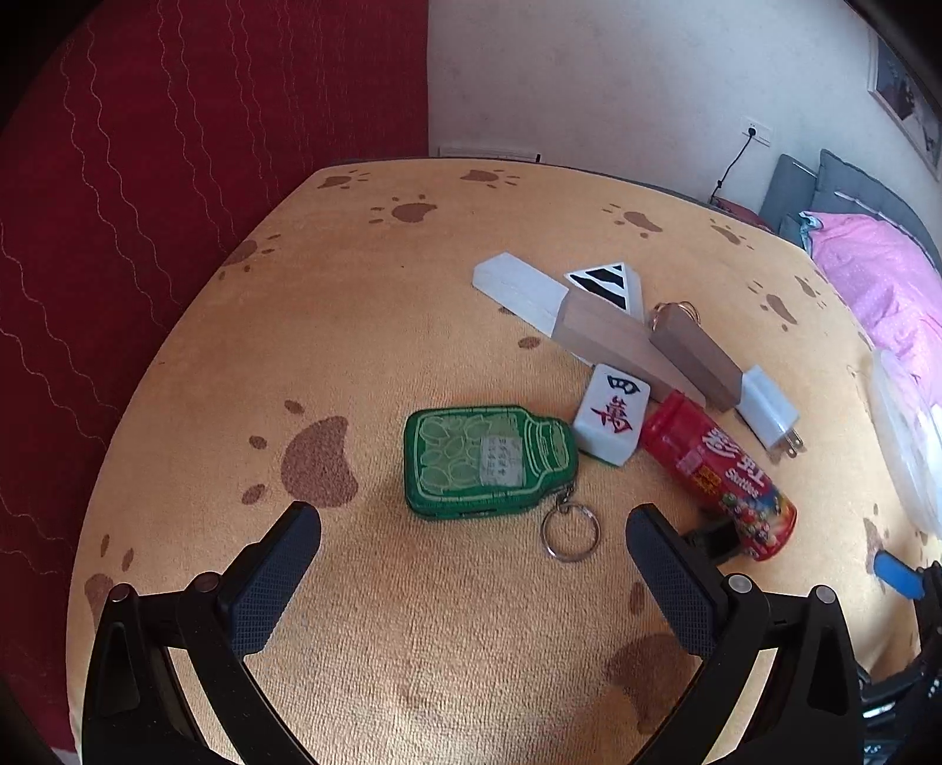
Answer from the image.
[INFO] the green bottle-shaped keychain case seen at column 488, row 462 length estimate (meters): 0.065
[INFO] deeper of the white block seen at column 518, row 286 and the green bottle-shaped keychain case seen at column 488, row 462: white block
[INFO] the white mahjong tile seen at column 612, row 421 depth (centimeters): 14.3
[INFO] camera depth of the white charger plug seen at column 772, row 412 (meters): 0.149
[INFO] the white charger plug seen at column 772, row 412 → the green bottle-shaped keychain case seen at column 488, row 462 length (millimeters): 161
